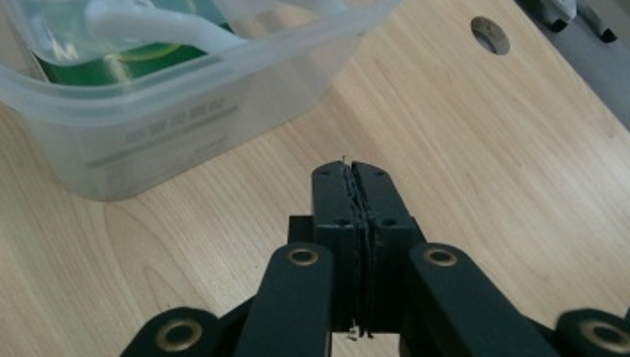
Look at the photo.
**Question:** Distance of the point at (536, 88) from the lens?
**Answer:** 39 cm, roughly.

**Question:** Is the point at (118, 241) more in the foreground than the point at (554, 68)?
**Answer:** yes

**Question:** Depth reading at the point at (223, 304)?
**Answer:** The camera is 20 cm from the point at (223, 304).

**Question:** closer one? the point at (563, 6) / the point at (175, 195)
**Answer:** Pretty sure it's the point at (175, 195).

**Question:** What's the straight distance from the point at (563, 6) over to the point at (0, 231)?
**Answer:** approx 194 cm

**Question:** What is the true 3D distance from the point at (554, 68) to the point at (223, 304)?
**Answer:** It's about 41 cm.

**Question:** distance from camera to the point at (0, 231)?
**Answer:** Estimated at 18 cm.

